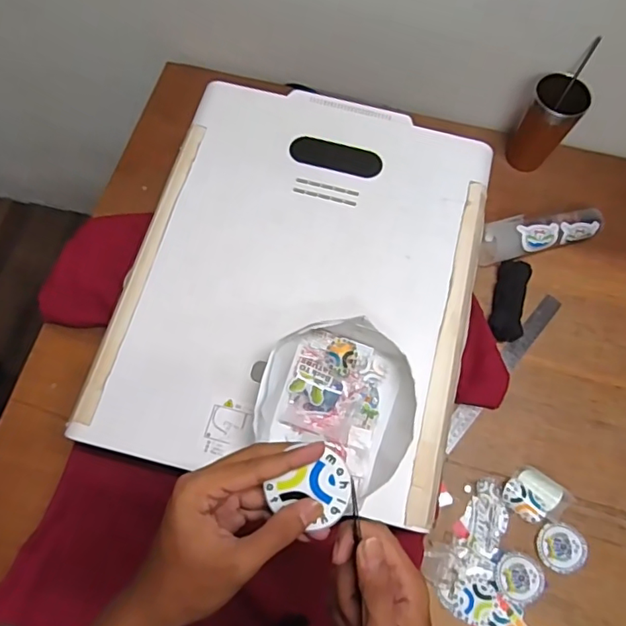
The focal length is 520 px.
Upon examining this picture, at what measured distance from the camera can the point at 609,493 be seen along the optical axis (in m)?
0.715

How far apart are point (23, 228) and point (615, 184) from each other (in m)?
1.705

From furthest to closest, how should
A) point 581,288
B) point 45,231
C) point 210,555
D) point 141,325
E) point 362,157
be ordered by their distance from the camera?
1. point 45,231
2. point 581,288
3. point 362,157
4. point 141,325
5. point 210,555

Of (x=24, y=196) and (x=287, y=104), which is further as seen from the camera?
(x=24, y=196)

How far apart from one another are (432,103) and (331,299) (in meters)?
0.516

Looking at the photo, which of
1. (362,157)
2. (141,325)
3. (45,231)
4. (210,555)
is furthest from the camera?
(45,231)

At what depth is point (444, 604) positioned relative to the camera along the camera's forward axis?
0.654m

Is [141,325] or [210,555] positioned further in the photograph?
[141,325]

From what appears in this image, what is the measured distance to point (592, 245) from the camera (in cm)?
85.6

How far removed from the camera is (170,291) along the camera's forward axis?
2.026ft

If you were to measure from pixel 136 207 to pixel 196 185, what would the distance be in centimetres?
24.4

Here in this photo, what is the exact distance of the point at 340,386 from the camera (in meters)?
0.566

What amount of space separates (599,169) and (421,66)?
14.16 inches

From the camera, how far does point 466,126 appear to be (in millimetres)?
926

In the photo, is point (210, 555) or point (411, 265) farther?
point (411, 265)

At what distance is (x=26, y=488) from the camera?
2.289ft

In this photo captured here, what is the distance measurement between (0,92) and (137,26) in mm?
476

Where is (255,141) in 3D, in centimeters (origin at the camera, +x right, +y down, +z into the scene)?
(-7.6, -22.6, 69.0)

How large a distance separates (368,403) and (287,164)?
328 millimetres

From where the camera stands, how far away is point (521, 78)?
0.833 m

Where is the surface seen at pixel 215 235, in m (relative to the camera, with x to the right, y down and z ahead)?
(-0.120, -0.095, 0.643)

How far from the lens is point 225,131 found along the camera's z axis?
69.7 cm

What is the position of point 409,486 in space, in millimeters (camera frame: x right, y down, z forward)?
(102, 182, 547)
